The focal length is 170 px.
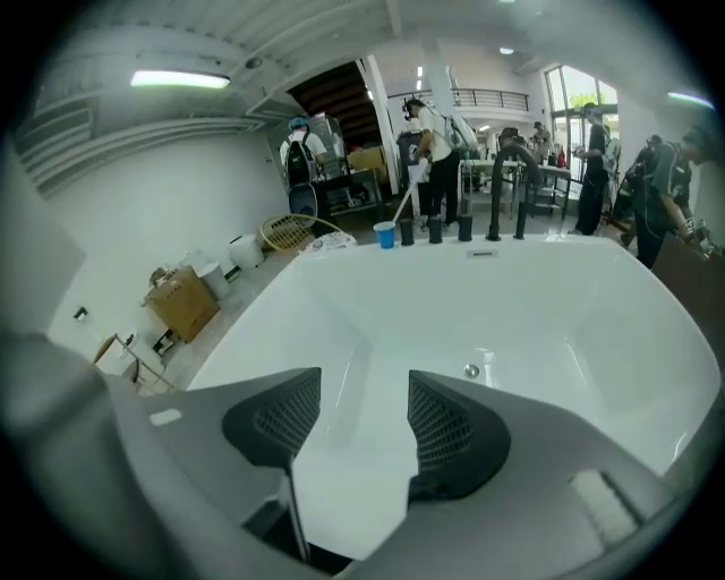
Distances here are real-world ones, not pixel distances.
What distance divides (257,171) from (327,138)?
178.7cm

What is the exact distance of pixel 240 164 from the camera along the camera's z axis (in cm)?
241.9

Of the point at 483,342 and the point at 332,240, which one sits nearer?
the point at 483,342

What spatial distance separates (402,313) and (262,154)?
4.418 m

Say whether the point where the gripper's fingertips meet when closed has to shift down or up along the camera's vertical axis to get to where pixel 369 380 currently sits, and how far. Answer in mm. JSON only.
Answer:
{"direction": "down", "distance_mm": 314}

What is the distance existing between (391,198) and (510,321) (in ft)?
8.253

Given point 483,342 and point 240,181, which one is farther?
point 240,181

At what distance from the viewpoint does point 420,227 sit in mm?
2149

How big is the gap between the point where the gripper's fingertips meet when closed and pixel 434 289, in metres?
0.528

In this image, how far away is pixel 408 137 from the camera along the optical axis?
6.604 ft

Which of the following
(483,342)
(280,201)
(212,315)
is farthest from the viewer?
(280,201)

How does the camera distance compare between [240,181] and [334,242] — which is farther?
[240,181]

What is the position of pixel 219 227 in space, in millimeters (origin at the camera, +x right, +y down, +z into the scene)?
(-2402, -985, 2209)

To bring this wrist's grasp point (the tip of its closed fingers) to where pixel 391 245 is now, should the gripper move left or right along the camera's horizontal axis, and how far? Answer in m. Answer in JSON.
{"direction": "right", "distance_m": 0.096}

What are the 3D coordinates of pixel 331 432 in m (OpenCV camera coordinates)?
(-0.119, 0.501, 0.480)

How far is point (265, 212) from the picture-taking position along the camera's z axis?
313.2 cm

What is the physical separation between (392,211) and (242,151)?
3.199 meters

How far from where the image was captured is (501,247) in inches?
18.58

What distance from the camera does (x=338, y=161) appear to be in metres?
2.359

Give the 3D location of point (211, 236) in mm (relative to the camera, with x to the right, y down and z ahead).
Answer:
(-2432, -803, 2089)

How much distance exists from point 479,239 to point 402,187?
2531 millimetres

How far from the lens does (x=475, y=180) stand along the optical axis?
7.438ft

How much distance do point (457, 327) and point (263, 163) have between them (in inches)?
176.47

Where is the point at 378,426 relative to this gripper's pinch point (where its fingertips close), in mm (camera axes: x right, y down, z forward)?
(52, 426, 384)

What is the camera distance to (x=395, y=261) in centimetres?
57.3

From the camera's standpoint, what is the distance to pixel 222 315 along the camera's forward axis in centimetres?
158.1

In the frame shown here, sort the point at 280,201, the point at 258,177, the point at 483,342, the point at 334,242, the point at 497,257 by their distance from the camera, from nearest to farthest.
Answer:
the point at 497,257
the point at 483,342
the point at 334,242
the point at 258,177
the point at 280,201
